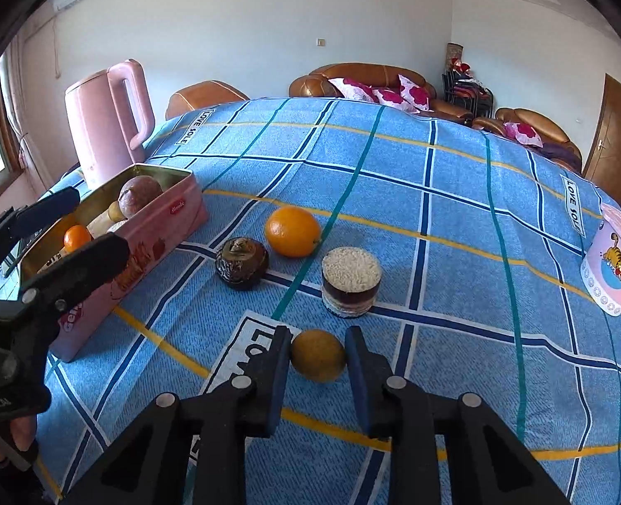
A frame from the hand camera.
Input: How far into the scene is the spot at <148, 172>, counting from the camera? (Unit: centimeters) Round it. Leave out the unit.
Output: 25
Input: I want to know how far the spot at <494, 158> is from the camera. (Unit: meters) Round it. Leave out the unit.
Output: 0.24
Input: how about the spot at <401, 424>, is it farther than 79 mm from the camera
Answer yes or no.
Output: No
